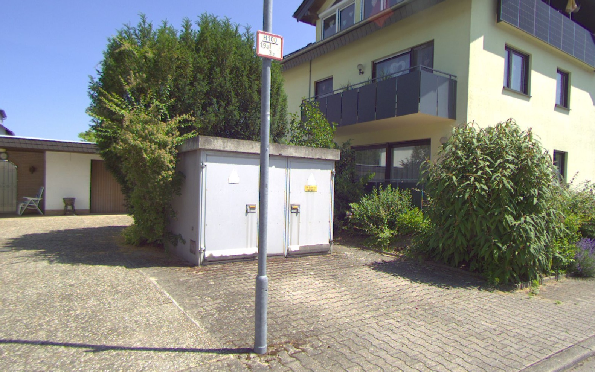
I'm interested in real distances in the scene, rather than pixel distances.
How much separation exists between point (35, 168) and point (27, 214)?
2.57m

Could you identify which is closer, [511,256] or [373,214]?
[511,256]

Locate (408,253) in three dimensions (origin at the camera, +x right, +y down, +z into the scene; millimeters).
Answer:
(2215, 1295, 7547)

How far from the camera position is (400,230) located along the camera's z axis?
8.37m

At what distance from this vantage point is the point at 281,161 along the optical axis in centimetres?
694

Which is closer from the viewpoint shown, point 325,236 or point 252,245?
point 252,245

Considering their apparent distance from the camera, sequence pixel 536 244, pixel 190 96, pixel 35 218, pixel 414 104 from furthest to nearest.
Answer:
pixel 35 218, pixel 414 104, pixel 190 96, pixel 536 244

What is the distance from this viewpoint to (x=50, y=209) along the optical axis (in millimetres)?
13780

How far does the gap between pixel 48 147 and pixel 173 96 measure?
936 cm

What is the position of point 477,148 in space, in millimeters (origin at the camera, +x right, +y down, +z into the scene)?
(3061, -618, 6534)

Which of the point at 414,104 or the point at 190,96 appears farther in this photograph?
the point at 414,104

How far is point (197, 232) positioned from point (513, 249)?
4.98m

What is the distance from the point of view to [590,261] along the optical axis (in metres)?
7.11

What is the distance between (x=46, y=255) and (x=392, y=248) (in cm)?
673

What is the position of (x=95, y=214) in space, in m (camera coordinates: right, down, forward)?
(-7.75, 1.03, 13.77)

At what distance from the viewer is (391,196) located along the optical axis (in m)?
8.86

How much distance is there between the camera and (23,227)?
379 inches

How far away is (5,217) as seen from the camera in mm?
12027

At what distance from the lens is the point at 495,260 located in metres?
6.29

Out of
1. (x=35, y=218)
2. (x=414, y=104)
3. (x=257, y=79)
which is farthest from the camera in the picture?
(x=35, y=218)

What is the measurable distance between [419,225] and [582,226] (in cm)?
344

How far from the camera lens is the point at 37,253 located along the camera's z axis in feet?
21.1

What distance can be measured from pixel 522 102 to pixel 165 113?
435 inches
